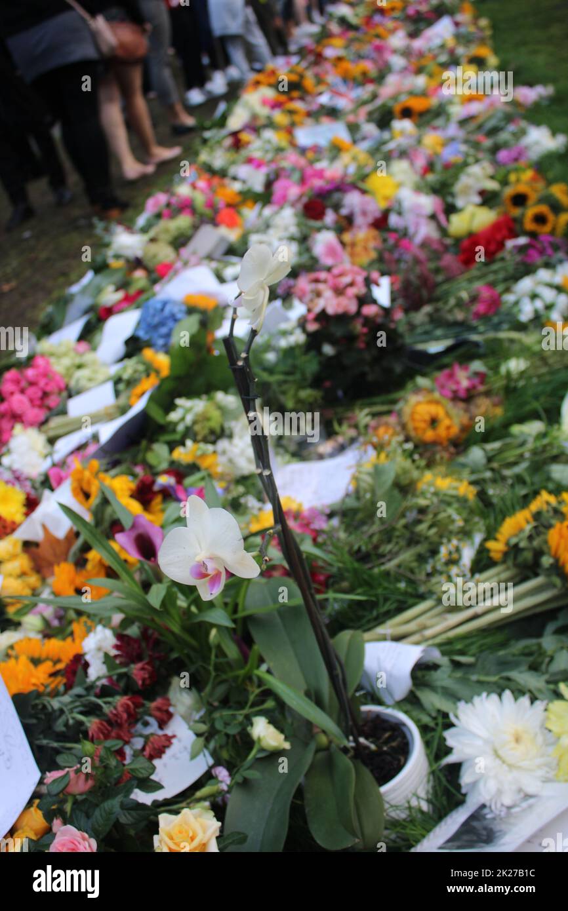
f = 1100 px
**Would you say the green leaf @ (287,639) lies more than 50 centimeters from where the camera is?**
yes

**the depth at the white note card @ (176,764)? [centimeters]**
Its depth is about 114 centimeters.

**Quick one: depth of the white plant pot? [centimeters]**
It's 112 centimeters away.

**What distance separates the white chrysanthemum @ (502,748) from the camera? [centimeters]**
It's about 110 centimeters away.

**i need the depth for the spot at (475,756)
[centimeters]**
I'd say 111 centimeters.

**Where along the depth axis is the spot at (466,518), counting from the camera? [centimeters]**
Somewhere near 139 centimeters.

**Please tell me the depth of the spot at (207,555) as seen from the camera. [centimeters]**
82 centimeters from the camera.

